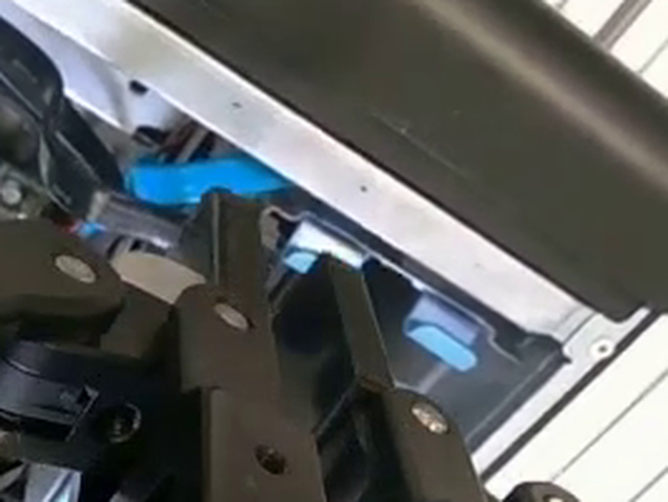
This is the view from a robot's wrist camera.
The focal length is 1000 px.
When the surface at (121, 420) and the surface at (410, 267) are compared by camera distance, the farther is the surface at (410, 267).
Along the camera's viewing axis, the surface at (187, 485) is 88 millimeters out.
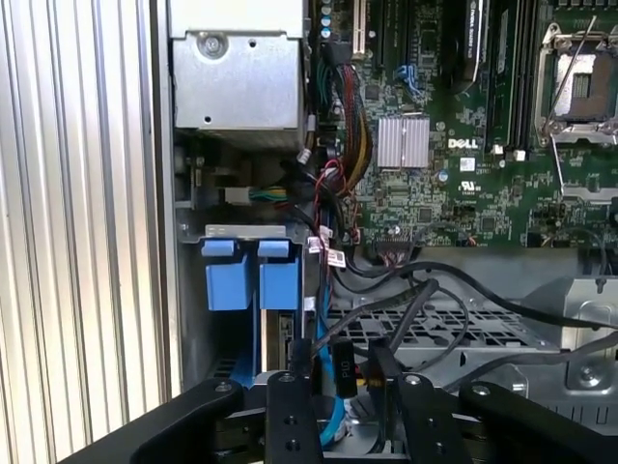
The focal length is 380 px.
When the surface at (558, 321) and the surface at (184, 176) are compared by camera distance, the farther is the surface at (558, 321).
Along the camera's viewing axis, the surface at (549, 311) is 288 millimeters out.
